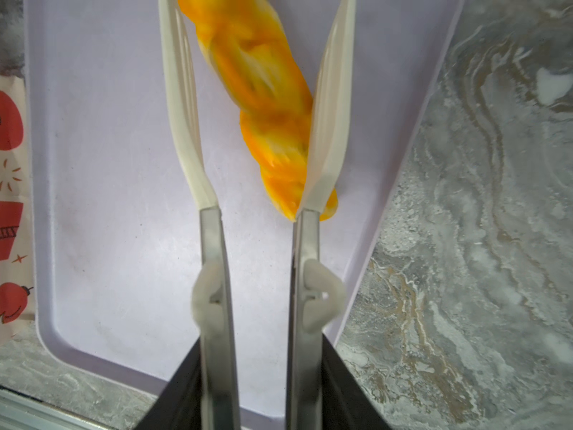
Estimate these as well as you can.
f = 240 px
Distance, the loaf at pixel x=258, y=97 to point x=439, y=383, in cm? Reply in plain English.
Going straight from the loaf at pixel x=258, y=97 to point x=439, y=383 covers 25.5 cm.
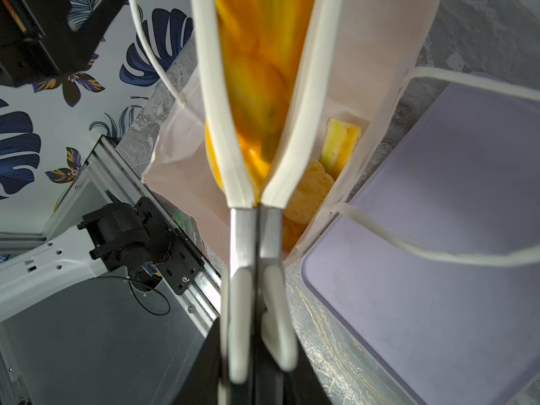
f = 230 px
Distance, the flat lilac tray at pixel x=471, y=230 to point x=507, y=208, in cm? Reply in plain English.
Going straight from the flat lilac tray at pixel x=471, y=230 to point x=507, y=208 covers 4.9 cm.
